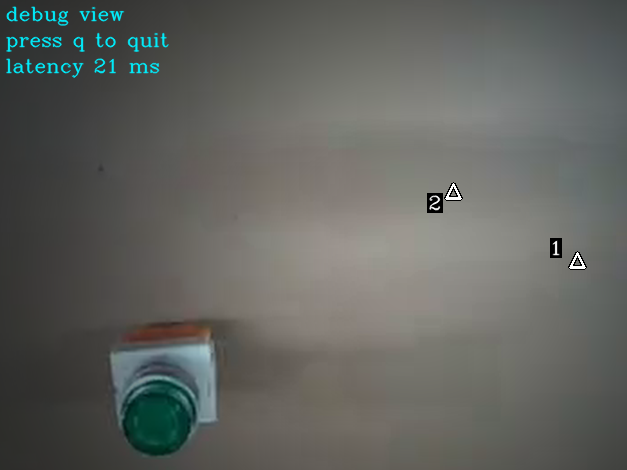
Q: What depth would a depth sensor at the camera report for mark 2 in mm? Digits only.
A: 293
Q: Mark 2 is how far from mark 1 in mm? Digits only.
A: 60
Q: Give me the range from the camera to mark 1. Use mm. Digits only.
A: 304
